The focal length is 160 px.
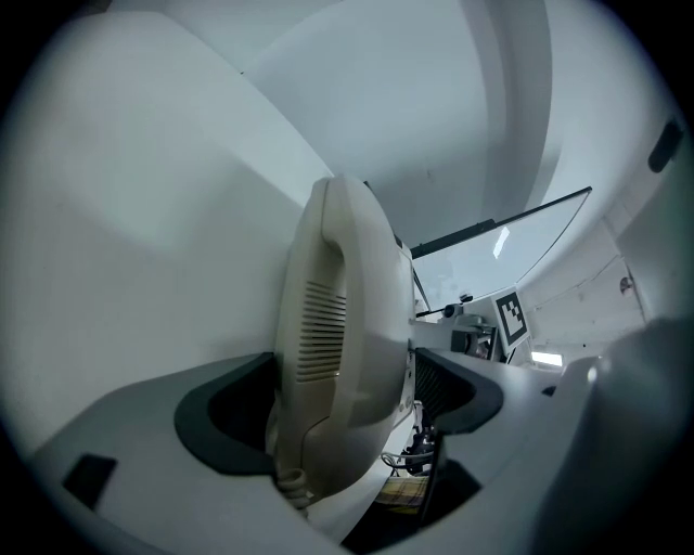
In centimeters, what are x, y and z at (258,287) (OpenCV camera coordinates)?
(-6.6, 1.0, 11.5)

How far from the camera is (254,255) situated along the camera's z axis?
0.395 ft

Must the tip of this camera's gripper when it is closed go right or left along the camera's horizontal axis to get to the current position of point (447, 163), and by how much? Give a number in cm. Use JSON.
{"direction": "right", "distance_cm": 38.3}

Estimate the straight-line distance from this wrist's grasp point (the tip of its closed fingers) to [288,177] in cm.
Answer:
21.9

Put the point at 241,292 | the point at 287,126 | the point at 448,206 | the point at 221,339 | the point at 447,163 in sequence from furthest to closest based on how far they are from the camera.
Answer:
1. the point at 448,206
2. the point at 447,163
3. the point at 287,126
4. the point at 241,292
5. the point at 221,339

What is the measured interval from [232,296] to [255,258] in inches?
1.46

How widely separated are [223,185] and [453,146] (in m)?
0.712

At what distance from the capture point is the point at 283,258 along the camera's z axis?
14.7 centimetres

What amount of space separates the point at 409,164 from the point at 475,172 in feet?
1.048

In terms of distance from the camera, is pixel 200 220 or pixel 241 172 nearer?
pixel 200 220

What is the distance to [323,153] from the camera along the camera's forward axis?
1.542ft

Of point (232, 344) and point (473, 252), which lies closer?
point (232, 344)

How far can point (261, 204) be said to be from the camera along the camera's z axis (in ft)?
0.466

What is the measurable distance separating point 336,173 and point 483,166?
0.616 meters

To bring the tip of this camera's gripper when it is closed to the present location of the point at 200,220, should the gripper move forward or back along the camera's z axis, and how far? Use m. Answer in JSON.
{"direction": "back", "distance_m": 0.024}

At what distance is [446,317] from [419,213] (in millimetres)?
681

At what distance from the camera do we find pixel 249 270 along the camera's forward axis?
11.3 centimetres

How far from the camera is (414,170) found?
0.542m

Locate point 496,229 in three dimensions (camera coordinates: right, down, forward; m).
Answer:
(0.491, -0.148, 0.418)

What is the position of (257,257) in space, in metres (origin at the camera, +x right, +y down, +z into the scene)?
(-0.071, -0.014, 0.123)

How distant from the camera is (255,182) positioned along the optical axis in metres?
0.140

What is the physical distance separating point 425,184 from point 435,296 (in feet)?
2.154

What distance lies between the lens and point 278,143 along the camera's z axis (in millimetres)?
192

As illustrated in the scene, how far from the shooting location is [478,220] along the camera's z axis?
78.5 cm

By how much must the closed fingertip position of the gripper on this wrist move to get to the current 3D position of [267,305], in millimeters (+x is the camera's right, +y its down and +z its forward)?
(-68, -30, 7)

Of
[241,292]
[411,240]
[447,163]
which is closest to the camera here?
[241,292]

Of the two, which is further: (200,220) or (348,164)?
(348,164)
